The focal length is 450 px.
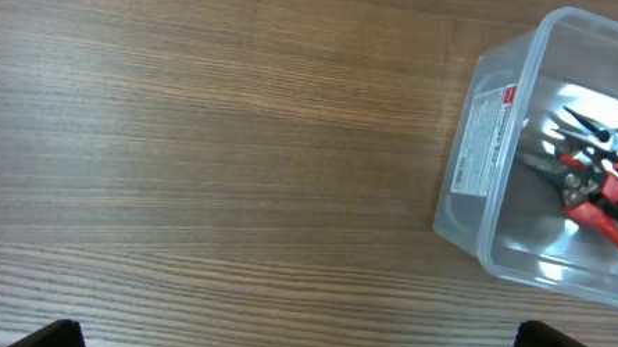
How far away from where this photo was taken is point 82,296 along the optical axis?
1.136 ft

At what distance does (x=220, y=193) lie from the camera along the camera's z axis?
1.181 ft

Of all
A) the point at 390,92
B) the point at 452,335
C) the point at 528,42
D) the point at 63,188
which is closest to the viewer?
the point at 528,42

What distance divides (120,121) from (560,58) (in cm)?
37.0

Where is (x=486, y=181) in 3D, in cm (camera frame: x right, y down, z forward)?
(12.2, 0.5, 31.1)

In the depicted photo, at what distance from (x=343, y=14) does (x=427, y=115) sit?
0.358 ft

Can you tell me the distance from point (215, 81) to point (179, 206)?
10.2cm

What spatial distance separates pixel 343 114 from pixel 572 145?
21.4cm

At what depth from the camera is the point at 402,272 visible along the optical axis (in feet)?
1.28

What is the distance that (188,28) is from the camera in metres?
0.35

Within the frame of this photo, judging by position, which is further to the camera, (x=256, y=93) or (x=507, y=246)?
(x=507, y=246)

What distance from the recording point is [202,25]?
349 mm

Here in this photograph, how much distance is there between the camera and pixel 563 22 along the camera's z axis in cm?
30.4

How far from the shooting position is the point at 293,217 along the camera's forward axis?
0.37 m

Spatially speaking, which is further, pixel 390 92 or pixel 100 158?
pixel 390 92

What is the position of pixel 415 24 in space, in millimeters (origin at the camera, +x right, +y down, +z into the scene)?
(89, -124, 379)

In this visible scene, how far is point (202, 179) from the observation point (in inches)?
14.03

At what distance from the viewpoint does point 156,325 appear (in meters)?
0.36

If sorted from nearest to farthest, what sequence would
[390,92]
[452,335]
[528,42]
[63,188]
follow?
[528,42] < [63,188] < [390,92] < [452,335]

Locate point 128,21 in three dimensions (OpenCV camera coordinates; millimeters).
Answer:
(-137, -115, 340)

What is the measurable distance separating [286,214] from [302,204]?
0.59 inches

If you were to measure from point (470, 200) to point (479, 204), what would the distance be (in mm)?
17
